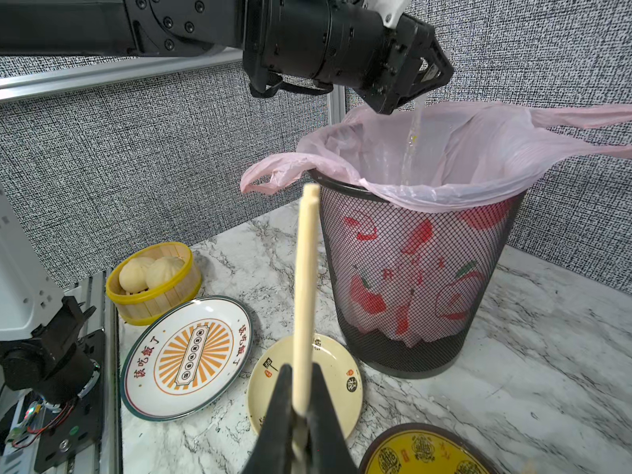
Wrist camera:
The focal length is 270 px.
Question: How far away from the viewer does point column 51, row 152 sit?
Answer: Along the camera's viewing axis, point column 51, row 152 is 515 mm out.

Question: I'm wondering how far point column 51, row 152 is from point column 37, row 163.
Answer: The distance separating point column 37, row 163 and point column 51, row 152 is roughly 34 mm.

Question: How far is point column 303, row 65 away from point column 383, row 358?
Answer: The estimated distance from point column 383, row 358 to point column 303, row 65 is 337 mm.

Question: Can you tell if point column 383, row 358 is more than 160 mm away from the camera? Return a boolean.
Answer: True

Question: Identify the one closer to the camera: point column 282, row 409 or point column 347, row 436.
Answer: Between point column 282, row 409 and point column 347, row 436, the one more in the foreground is point column 282, row 409.

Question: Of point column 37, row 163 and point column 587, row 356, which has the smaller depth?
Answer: Comparing how far point column 37, row 163 and point column 587, row 356 are from the camera, the nearer is point column 587, row 356.

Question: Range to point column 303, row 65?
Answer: In this image, the depth of point column 303, row 65 is roughly 197 mm.

